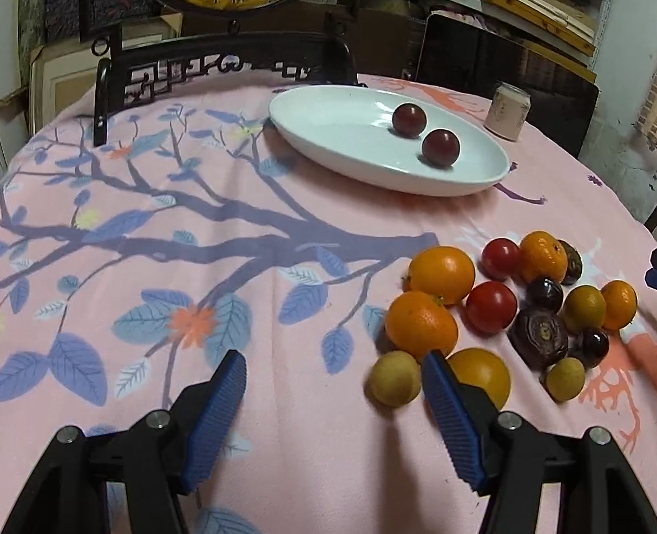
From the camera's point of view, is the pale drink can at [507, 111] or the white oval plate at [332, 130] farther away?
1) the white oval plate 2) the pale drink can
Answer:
2
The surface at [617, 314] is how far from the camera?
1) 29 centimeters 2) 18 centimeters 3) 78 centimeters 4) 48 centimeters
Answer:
2
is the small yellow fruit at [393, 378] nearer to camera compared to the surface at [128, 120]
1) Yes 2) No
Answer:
1
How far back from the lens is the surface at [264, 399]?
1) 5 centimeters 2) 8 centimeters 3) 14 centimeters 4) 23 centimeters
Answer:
3
